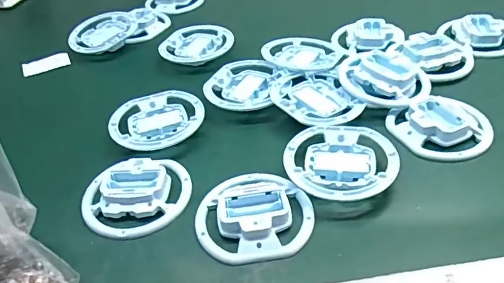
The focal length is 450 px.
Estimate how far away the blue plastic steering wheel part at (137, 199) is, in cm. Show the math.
Edge pixels: (82, 198), (189, 198)
Physical span: about 10.2 cm
Span in pixels = 189 - 82 = 107 px
Distance = focal length * physical span / span in pixels = 450 * 10.2 / 107 = 42.9 cm
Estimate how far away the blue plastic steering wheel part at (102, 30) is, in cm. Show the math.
Edge pixels: (67, 42), (137, 24)
Physical span: about 11.2 cm
Span in pixels = sqrt((137 - 67)^2 + (42 - 24)^2) = 72 px
Distance = focal length * physical span / span in pixels = 450 * 11.2 / 72 = 70.0 cm
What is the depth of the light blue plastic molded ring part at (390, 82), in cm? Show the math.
Edge pixels: (337, 68), (431, 90)
Physical span: about 11.1 cm
Span in pixels = sqrt((431 - 337)^2 + (90 - 68)^2) = 97 px
Distance = focal length * physical span / span in pixels = 450 * 11.1 / 97 = 51.5 cm
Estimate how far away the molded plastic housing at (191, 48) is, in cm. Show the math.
Edge pixels: (159, 54), (233, 35)
Physical span: about 11.0 cm
Span in pixels = sqrt((233 - 159)^2 + (54 - 35)^2) = 76 px
Distance = focal length * physical span / span in pixels = 450 * 11.0 / 76 = 65.1 cm
